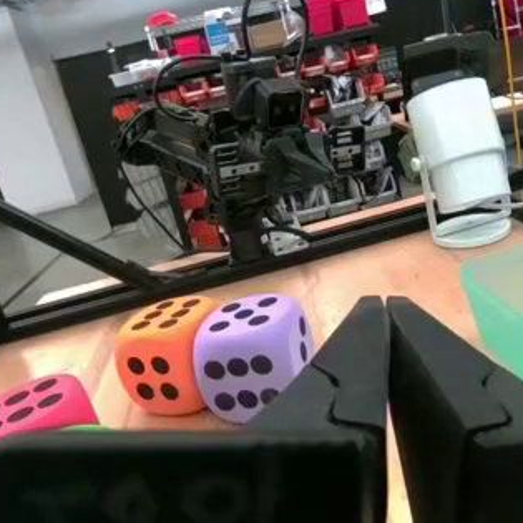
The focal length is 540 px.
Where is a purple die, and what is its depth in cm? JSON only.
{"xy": [254, 334], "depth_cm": 40.3}
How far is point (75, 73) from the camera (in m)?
4.507
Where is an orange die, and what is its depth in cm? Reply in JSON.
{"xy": [155, 341], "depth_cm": 43.7}
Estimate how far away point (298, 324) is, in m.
0.438
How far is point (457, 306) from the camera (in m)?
0.535
